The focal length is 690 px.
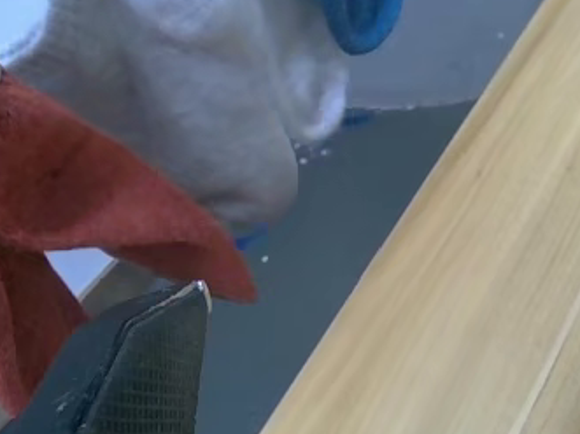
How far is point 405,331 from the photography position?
302 mm

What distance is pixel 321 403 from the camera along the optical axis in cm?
29.4

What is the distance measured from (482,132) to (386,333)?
12.5 cm

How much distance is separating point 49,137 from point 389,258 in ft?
0.585

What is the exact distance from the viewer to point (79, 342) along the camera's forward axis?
0.082m

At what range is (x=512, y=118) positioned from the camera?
0.357 m

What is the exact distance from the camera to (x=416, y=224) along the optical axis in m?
0.334

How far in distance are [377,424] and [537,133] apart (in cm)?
17.1

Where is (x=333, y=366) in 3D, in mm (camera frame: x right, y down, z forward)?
(20, 66, 302)

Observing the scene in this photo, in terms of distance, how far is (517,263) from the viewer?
0.305 meters

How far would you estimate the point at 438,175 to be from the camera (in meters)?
0.348

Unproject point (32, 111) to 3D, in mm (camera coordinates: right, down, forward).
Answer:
(-65, -27, 187)

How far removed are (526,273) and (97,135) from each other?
7.55 inches

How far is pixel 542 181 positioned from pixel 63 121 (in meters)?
0.226

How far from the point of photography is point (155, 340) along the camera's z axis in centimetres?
8.5

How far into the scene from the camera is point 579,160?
12.97 inches

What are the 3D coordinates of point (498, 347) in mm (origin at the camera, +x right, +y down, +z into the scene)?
(89, 55, 284)
